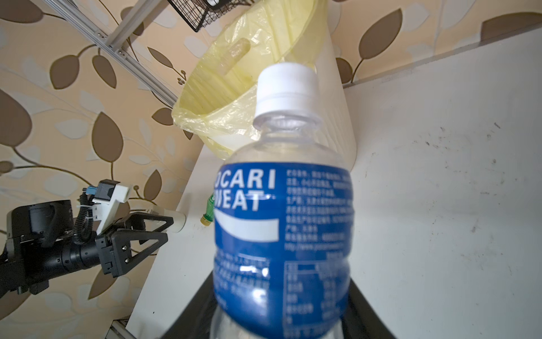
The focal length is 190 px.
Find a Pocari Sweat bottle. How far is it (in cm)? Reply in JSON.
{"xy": [284, 211], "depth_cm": 6.0}
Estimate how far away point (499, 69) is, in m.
0.364
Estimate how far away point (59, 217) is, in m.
0.330
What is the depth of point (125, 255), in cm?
31.9
